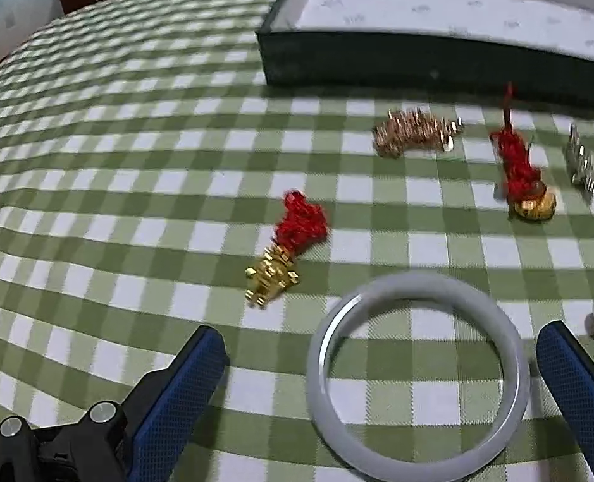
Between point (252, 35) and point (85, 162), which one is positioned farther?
point (252, 35)

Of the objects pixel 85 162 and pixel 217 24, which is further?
pixel 217 24

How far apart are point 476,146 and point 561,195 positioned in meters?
0.048

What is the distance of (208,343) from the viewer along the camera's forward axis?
4.41 inches

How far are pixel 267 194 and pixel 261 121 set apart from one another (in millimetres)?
51

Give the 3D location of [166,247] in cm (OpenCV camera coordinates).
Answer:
(-5.5, 0.3, 15.5)

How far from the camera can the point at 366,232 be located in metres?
0.147

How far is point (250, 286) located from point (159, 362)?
0.044 meters

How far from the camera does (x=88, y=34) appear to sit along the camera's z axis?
33.2 cm

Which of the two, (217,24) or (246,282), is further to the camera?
(217,24)

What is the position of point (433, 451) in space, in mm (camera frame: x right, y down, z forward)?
(37, 64, 99)

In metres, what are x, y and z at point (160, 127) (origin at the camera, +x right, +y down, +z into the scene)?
(-0.079, -0.061, 0.203)

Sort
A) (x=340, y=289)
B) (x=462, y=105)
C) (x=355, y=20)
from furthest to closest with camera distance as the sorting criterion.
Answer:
(x=355, y=20)
(x=462, y=105)
(x=340, y=289)

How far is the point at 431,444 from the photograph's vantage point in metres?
0.100

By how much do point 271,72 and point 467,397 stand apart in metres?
0.186

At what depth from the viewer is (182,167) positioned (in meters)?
0.182

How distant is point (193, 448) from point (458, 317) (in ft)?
0.326

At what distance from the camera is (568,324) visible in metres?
0.112

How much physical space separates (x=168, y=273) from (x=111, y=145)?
4.03 inches

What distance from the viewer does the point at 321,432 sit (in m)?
0.105

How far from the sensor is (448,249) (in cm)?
13.7

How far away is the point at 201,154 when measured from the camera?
185 mm

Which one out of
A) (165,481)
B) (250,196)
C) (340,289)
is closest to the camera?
(165,481)
